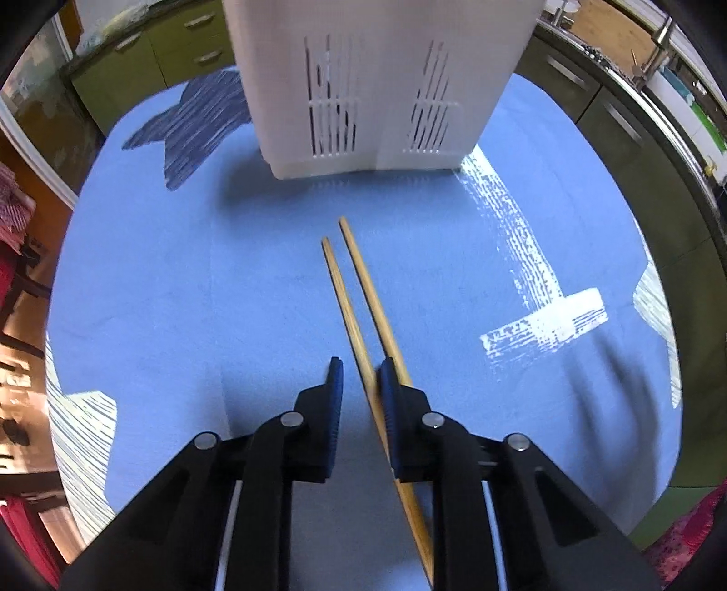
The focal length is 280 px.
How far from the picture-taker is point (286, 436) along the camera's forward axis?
0.071 metres

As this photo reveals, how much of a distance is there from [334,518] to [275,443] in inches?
3.10

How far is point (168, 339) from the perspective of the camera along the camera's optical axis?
12.8 centimetres

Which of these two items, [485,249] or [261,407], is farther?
[485,249]

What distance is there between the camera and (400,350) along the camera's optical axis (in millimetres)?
136

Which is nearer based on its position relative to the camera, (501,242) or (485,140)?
(501,242)

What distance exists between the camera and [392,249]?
0.500 ft

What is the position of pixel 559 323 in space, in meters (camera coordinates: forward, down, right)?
(0.145, 0.016, 0.127)

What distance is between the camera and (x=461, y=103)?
0.117 meters

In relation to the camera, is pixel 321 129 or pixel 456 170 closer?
pixel 321 129

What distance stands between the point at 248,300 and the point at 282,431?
0.083m

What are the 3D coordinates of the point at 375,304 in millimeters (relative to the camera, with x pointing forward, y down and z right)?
(141, 3, 8)

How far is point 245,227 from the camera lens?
5.98 inches

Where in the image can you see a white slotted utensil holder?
(377, 87)

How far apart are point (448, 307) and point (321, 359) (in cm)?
7.1

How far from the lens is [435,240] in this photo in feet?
0.513

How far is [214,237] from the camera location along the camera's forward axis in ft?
0.487

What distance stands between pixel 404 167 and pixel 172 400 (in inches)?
7.78

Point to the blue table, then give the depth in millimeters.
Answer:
(150,282), 137 millimeters
